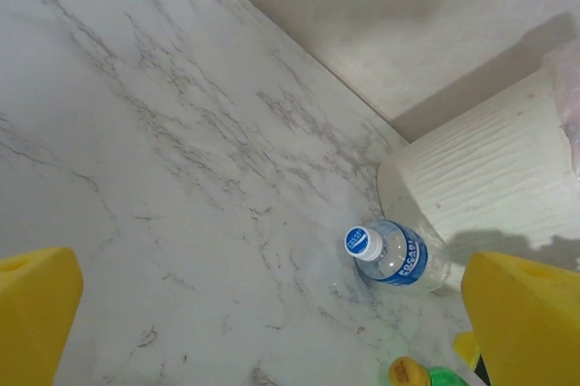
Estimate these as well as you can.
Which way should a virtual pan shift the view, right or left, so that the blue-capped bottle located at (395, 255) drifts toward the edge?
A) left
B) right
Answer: A
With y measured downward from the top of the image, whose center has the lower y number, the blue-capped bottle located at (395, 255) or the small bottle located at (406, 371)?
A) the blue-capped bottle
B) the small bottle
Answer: A
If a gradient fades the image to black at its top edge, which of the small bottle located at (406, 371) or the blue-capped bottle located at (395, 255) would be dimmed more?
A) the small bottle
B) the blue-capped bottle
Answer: B
